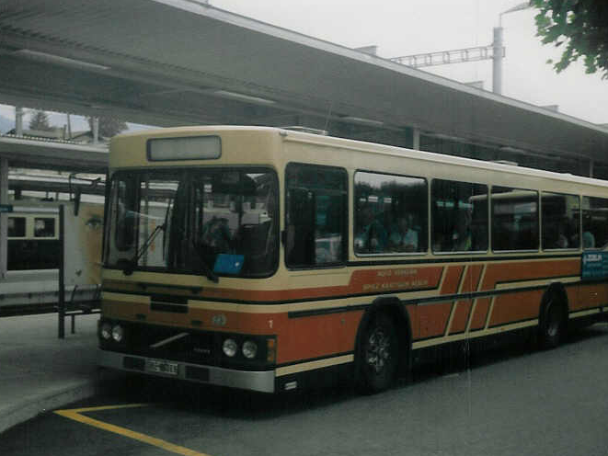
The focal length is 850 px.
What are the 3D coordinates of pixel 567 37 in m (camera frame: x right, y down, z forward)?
(2.35, -1.70, 7.55)

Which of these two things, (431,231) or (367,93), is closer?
(431,231)

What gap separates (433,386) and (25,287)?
17.1 m

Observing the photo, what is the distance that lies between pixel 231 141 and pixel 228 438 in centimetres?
279

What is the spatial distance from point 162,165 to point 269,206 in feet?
4.49

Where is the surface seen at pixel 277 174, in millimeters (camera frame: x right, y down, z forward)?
(-251, -507, 7968)

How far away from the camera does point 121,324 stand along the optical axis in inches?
346

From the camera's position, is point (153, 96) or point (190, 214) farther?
point (153, 96)

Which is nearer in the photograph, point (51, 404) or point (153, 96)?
point (51, 404)

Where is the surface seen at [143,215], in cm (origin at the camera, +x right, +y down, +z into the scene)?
(-167, -13, 874)

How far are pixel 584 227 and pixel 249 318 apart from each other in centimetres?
817

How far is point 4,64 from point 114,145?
5.48 m

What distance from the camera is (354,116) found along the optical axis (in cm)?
1799

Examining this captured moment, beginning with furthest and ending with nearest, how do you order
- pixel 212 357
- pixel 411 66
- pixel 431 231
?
pixel 411 66
pixel 431 231
pixel 212 357

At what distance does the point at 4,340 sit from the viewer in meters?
12.5

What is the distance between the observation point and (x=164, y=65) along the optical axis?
42.4 ft

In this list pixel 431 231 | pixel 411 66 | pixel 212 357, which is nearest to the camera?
pixel 212 357

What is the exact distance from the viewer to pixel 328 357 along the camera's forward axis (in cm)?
856

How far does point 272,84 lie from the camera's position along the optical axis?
14.8m

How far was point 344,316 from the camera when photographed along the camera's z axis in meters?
8.75

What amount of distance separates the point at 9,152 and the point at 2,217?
205 centimetres

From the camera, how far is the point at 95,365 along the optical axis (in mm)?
10478

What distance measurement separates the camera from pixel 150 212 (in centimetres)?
870
